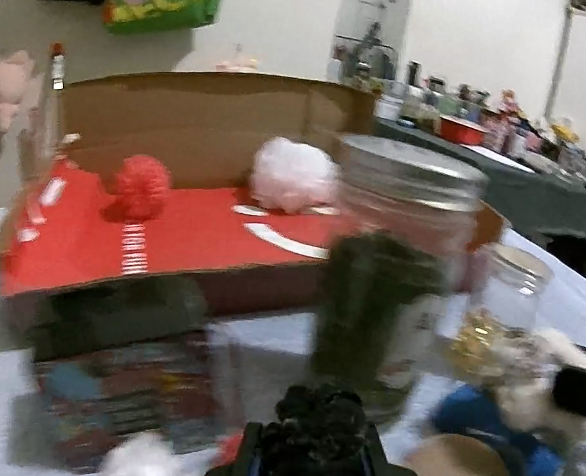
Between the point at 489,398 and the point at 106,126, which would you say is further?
the point at 106,126

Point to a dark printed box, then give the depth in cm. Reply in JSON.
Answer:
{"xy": [122, 384], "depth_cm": 12.2}

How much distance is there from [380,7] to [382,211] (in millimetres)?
1469

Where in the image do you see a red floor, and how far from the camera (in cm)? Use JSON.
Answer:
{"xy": [193, 236], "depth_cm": 33.4}

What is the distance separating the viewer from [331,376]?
162 mm

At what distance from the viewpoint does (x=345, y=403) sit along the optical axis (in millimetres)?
103

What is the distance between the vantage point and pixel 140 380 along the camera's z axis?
0.124 m

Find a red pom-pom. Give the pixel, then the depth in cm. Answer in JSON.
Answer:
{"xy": [142, 187], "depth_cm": 34.1}

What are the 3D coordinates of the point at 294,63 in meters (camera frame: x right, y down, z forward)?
(-0.001, -0.613, 1.281)

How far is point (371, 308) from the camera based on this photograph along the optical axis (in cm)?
14.4

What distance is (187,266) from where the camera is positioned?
11.21 inches

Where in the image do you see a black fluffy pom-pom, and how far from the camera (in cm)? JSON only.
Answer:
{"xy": [317, 468], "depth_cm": 8.3}

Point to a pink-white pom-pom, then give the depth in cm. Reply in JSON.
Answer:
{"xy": [296, 174], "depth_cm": 39.8}

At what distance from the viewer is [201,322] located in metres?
0.132

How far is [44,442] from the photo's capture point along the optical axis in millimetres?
135

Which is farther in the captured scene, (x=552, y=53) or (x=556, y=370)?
(x=552, y=53)

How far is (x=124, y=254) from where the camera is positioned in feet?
0.966

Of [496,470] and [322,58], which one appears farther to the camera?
[322,58]

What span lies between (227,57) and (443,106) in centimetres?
78.0

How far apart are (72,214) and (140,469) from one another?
256mm

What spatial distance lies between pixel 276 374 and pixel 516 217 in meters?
1.023

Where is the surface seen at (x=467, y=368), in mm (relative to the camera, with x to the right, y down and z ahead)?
(108, 77, 217)
